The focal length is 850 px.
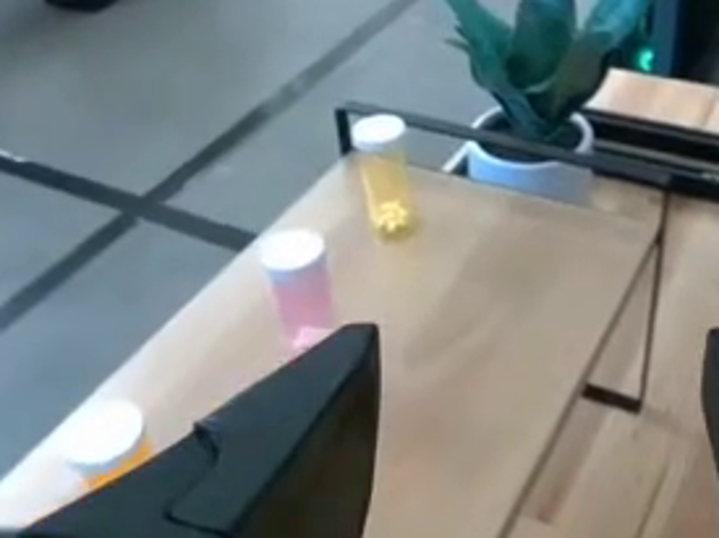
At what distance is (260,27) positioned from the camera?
306.4cm

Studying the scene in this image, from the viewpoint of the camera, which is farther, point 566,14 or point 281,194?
point 281,194

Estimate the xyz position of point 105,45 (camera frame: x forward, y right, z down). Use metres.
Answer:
(3.108, -0.884, -0.796)

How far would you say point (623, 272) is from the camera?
0.414m

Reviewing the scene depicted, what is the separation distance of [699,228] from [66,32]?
118.61 inches

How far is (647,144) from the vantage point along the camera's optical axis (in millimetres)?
732

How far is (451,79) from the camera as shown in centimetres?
262.7

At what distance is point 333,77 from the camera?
2.729 meters

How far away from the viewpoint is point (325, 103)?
8.553 feet

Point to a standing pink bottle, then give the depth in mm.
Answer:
(296,283), 367 mm

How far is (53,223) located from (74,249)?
0.151m

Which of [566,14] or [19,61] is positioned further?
[19,61]

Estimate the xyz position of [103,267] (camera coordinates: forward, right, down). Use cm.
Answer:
(213.8, -60.3, -0.7)

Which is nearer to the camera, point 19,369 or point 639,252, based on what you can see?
point 639,252

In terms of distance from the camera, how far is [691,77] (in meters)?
2.185

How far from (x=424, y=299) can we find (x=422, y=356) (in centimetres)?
3.8

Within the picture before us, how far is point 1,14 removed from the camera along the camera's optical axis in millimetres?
3412

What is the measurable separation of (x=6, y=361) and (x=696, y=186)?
5.383ft
